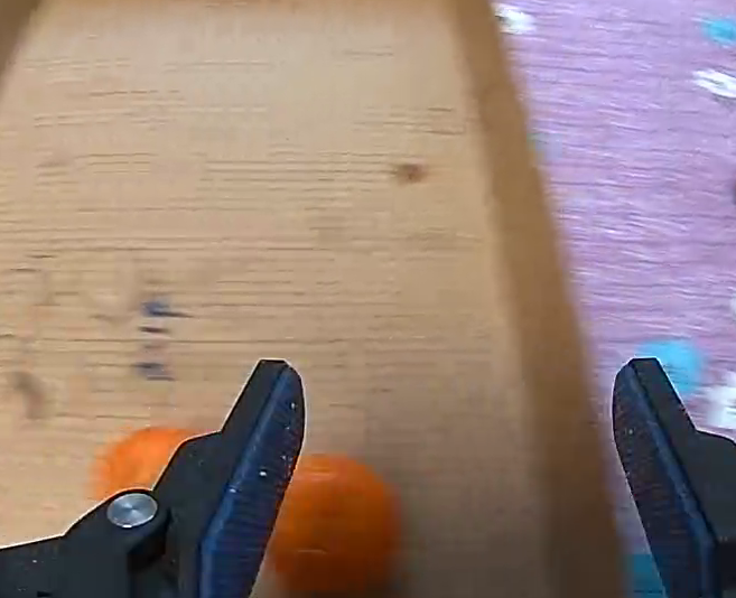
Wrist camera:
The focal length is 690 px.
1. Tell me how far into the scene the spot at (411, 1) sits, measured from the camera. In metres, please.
The depth is 0.279 metres.
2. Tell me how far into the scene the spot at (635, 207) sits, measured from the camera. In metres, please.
The depth is 0.225 metres.
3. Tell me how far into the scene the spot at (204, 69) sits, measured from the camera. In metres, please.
The depth is 0.251 metres.
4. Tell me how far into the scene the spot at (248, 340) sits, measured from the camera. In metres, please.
The depth is 0.195 metres.
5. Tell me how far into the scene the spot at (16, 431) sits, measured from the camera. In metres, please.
The depth is 0.178 metres.
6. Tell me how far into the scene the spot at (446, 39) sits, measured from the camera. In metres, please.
The depth is 0.268 metres.
